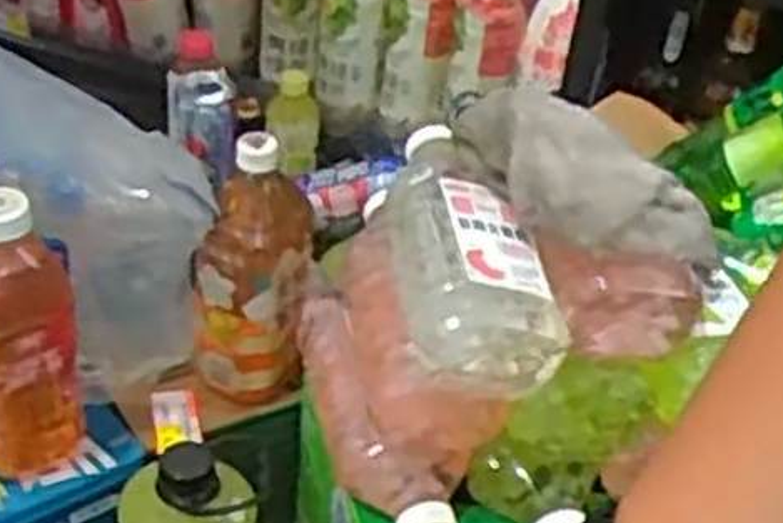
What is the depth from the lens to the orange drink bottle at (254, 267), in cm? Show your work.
Edge pixels: (268, 132), (236, 404)
Actual span parallel to the image plane ≈ 21.5 cm
Apparent span = sqrt((268 - 236)^2 + (404 - 132)^2) = 274 px
Focal length ≈ 1270 px
Depth = focal length * actual span / apparent span = 1270 * 21.5 / 274 = 99.7 cm
